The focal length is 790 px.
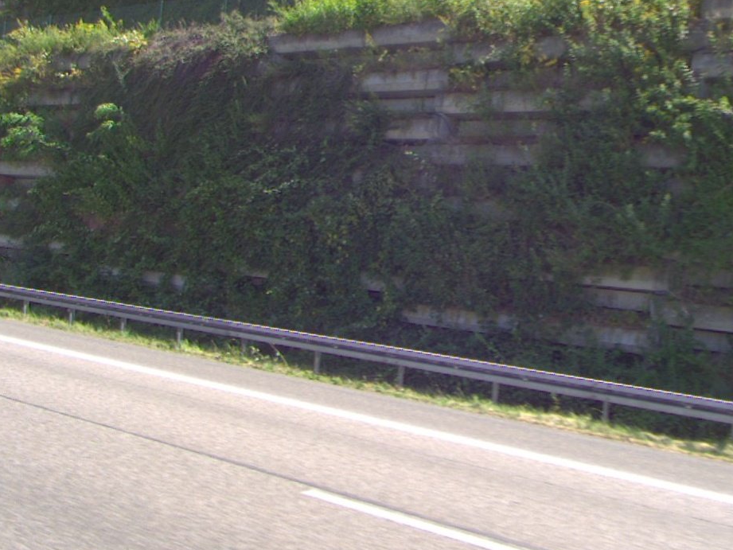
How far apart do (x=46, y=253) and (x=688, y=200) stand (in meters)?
20.0

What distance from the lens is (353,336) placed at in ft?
60.4

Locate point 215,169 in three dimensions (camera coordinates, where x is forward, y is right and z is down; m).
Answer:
(22.47, -4.19, -2.81)

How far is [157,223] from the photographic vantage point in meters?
23.2

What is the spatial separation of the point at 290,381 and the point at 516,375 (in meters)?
4.15

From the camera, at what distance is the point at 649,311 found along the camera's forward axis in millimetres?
15371

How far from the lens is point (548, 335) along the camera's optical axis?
52.8ft

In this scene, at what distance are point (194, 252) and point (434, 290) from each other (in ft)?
25.2

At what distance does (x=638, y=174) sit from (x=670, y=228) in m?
1.53

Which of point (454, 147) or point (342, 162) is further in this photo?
point (342, 162)

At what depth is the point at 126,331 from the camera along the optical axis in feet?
63.2

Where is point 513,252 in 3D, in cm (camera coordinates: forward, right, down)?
(1682, 319, -45)

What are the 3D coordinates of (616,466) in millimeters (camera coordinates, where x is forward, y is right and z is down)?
(9160, 3000, 2202)

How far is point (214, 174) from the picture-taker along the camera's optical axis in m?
22.3

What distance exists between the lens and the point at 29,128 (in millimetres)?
26879

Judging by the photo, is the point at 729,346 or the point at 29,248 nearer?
the point at 729,346

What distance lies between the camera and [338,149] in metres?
20.4

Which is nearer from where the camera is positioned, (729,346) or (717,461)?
(717,461)

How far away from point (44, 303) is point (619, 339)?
14.3 meters

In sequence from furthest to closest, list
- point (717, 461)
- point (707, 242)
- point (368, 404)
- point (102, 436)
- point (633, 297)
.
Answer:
point (633, 297)
point (707, 242)
point (368, 404)
point (717, 461)
point (102, 436)

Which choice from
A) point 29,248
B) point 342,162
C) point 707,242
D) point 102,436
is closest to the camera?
point 102,436

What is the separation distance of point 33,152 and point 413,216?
1526cm

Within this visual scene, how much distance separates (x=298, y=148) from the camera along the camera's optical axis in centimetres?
2121
